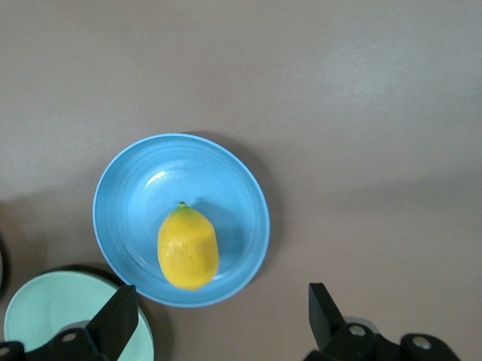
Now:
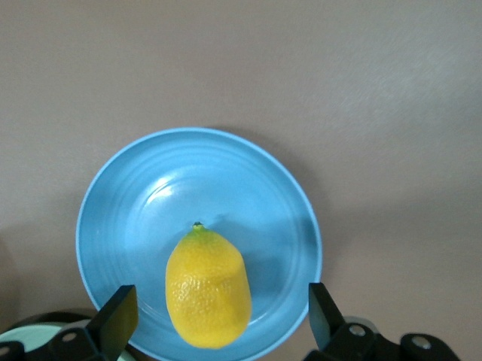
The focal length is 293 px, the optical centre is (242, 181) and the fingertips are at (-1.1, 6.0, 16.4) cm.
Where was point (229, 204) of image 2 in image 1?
[206, 189]
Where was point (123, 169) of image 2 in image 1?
[128, 160]
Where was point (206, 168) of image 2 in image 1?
[190, 162]
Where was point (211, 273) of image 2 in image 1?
[189, 237]
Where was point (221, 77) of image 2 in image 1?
[204, 94]
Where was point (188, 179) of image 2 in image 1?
[177, 169]
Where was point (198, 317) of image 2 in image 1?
[179, 266]
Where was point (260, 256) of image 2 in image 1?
[228, 228]
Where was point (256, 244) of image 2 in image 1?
[225, 218]
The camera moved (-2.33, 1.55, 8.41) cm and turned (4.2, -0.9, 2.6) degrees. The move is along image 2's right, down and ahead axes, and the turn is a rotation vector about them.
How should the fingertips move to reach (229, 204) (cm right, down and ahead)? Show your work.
Match in image 1: (206, 189)
Lens distortion: small
With the camera's turn undone = (206, 189) rotated by (-4.2, 0.9, -2.6) degrees = (211, 212)
Parallax in x = 211 - 229 = -18 px
Pixels from centre = 211 - 242 = -31 px
Depth = (focal length * move right - pixels from centre * move ahead) / parallax = (293 * (-2.33) - (-31) * 8.41) / (-18) = (-682.69 - (-260.71)) / (-18) = -421.98 / (-18) = 23.4 cm
Right of the camera = (x - centre x) * depth / focal length = (229 - 242) * 23.4 / 293 = -1.0 cm
Down from the camera = (y - centre y) * depth / focal length = (204 - 181) * 23.4 / 293 = 1.8 cm
From the fingertips = (right, down, depth) - fingertips = (-1.0, 1.8, 23.4) - (-1.1, 6.0, 16.4) = (0.1, -4.2, 7.0) cm
Would the fingertips close on that exact spot? no
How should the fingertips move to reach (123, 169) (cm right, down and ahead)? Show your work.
Match in image 1: (128, 160)
Lens distortion: small
With the camera's turn undone = (128, 160) rotated by (-4.2, 0.9, -2.6) degrees = (133, 187)
Parallax in y = 187 - 169 = 18 px
Pixels from centre = 187 - 181 = 6 px
Depth = (focal length * move down - pixels from centre * move ahead) / parallax = (293 * 1.55 - 6 * 8.41) / 18 = (454.15 - 50.46) / 18 = 403.69 / 18 = 22.4 cm
Right of the camera = (x - centre x) * depth / focal length = (123 - 242) * 22.4 / 293 = -9.1 cm
Down from the camera = (y - centre y) * depth / focal length = (169 - 181) * 22.4 / 293 = -0.9 cm
From the fingertips = (right, down, depth) - fingertips = (-9.1, -0.9, 22.4) - (-1.1, 6.0, 16.4) = (-8.0, -6.9, 6.0) cm
Would the fingertips close on that exact spot? no
